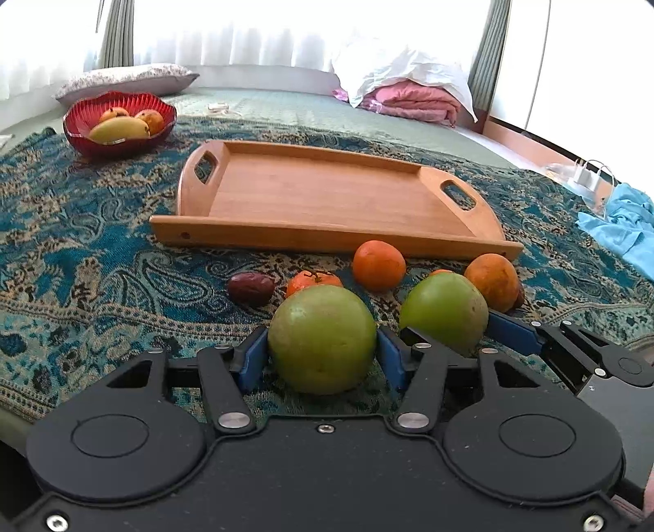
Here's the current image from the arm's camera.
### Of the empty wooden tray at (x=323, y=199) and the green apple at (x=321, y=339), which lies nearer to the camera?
The green apple is nearer the lens.

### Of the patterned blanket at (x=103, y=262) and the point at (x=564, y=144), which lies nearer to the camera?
The patterned blanket at (x=103, y=262) is nearer the lens.

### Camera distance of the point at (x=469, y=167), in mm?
The depth is 686 millimetres.

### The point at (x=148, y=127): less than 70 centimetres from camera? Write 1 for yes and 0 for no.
1

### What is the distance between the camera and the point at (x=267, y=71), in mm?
I'd say 1457 millimetres.

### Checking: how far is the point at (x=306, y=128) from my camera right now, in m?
0.670 metres.

